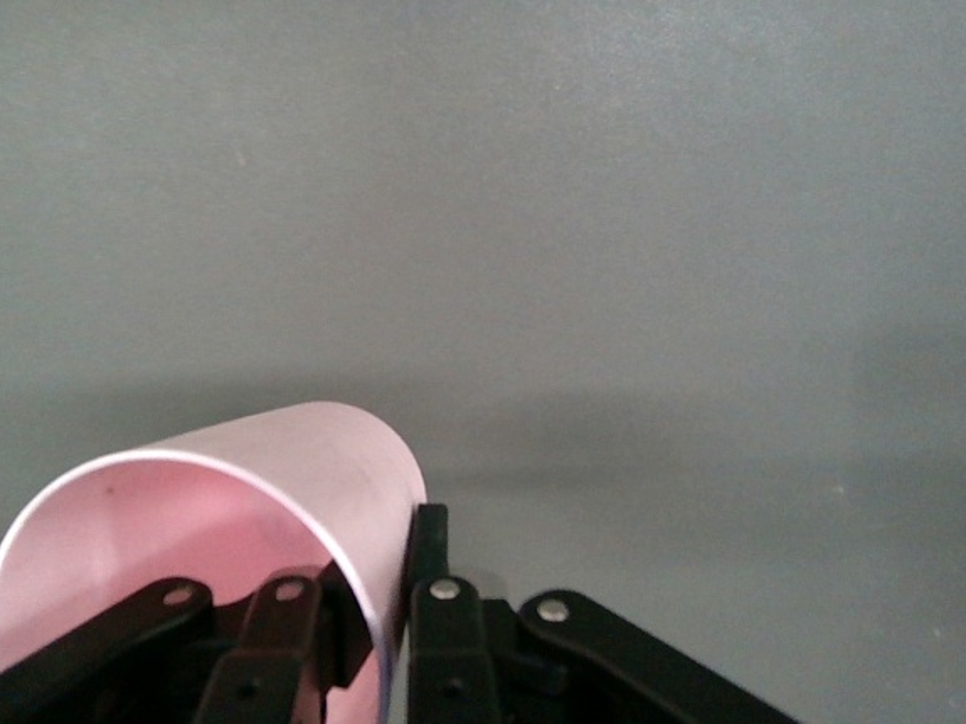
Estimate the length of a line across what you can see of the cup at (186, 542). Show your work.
True span ≈ 7.8 cm
Edge pixels: (17, 518), (400, 573)
Apparent span = sqrt((400 - 17)^2 + (573 - 518)^2) = 387 px
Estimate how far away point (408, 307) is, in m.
0.295
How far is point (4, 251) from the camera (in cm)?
29.9
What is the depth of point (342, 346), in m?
0.298
